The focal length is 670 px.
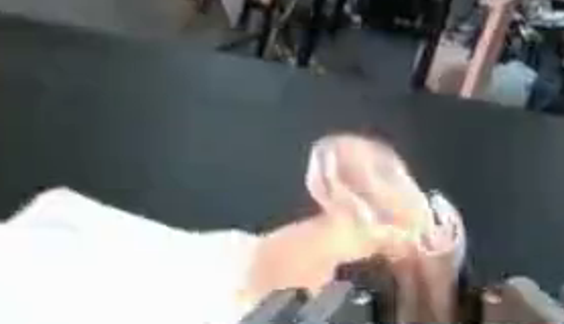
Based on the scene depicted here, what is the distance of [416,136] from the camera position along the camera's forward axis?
543 mm

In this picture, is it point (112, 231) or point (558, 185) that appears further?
point (558, 185)

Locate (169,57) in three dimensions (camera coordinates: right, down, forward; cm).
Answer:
(-9.2, -8.8, 57.5)

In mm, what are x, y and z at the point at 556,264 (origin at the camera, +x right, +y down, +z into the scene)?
(176, 67, 414)

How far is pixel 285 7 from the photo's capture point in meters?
2.603

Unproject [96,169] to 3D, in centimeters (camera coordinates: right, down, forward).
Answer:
(-10.4, 0.3, 40.7)

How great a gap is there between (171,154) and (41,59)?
0.493 ft

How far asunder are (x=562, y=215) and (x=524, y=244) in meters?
0.068

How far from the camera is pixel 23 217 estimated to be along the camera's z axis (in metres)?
0.347

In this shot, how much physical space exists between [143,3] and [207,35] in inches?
15.72

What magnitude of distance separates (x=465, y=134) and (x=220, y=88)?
212 millimetres

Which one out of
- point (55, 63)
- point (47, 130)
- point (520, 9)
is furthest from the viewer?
point (520, 9)

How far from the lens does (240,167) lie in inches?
17.41

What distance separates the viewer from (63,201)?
0.358m

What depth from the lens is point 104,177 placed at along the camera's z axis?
0.402 meters

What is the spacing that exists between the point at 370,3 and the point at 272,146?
3742 millimetres

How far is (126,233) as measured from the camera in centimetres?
34.4

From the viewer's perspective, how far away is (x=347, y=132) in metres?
0.522

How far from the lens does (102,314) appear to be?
301mm

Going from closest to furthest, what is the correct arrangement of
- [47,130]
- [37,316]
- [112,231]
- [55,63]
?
[37,316] → [112,231] → [47,130] → [55,63]

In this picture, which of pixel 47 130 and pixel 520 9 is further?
pixel 520 9
